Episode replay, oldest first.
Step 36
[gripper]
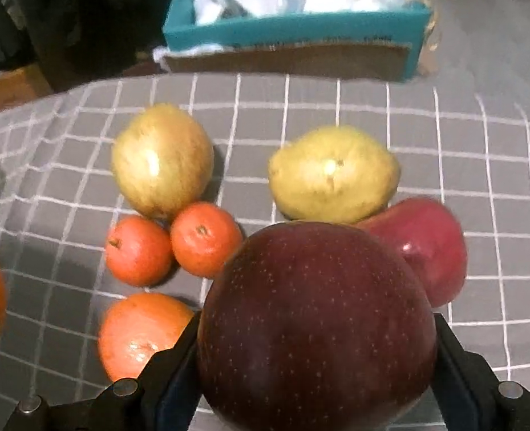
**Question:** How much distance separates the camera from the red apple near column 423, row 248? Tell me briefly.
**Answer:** Somewhere near 0.15 metres.

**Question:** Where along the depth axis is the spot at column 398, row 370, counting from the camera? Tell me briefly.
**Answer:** 0.07 metres.

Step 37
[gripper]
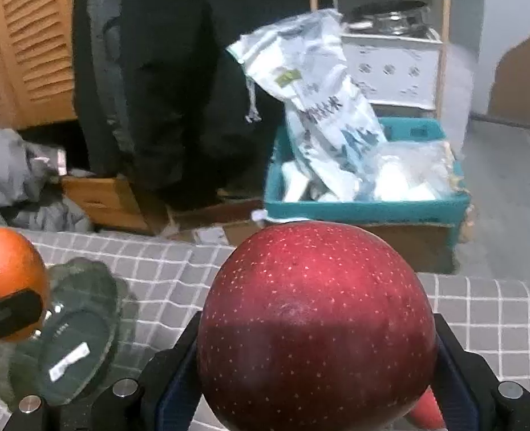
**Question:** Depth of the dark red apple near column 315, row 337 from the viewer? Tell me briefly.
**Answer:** The depth is 0.07 metres.

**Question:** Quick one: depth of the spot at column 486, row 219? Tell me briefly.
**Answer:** It's 0.94 metres away.

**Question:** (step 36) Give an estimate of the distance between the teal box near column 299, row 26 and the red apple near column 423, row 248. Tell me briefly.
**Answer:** That's roughly 0.35 metres.

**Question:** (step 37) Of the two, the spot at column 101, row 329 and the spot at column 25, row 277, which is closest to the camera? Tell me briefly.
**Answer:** The spot at column 25, row 277, by the look of it.

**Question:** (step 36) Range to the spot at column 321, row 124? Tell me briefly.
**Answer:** Roughly 0.26 metres from the viewpoint.

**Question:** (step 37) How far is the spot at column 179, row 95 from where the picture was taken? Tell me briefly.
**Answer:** 0.65 metres, roughly.

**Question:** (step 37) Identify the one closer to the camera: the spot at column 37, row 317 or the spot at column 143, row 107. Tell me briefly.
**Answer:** Looks like the spot at column 37, row 317.

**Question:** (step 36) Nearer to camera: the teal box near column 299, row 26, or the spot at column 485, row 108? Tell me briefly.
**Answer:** The closer one is the spot at column 485, row 108.

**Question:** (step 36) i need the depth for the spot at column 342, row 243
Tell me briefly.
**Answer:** That's 0.08 metres.

